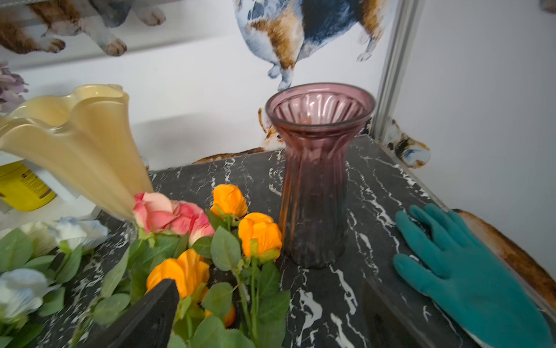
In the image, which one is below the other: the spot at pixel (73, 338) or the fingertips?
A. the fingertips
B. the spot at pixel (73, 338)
B
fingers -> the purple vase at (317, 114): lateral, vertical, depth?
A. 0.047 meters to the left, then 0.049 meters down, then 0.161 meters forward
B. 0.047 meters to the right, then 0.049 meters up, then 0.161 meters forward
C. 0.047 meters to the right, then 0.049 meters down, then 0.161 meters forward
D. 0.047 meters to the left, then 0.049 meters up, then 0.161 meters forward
B
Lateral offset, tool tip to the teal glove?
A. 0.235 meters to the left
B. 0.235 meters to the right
B
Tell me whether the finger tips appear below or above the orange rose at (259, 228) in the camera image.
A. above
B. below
B
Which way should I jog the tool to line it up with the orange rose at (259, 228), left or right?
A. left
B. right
A
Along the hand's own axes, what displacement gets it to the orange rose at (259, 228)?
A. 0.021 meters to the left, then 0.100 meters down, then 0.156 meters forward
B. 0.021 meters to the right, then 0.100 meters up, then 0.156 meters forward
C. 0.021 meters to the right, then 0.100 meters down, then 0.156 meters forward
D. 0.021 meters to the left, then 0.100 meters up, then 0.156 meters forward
A
